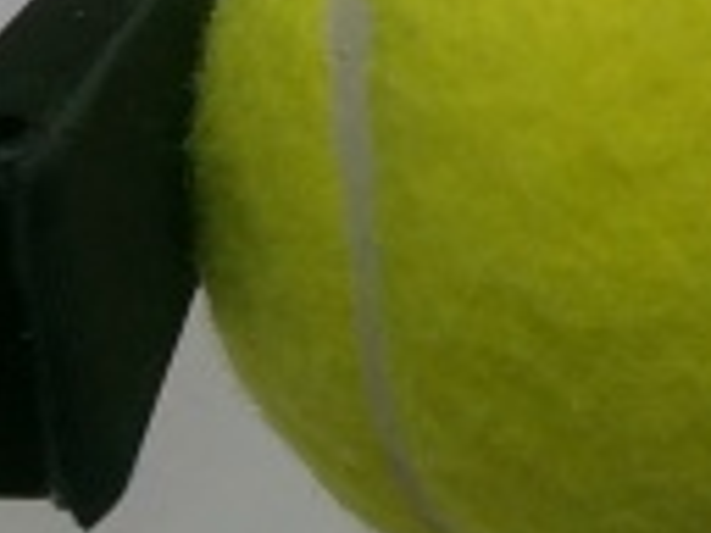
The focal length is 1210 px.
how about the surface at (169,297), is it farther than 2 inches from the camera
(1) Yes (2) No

1

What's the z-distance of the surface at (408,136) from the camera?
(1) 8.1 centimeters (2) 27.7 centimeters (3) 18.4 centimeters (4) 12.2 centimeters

1

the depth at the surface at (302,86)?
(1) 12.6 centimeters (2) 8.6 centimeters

2

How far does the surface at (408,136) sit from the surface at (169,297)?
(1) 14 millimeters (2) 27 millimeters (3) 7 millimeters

2

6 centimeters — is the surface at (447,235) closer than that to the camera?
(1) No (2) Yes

1

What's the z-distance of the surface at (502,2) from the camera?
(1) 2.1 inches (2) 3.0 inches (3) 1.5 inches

2

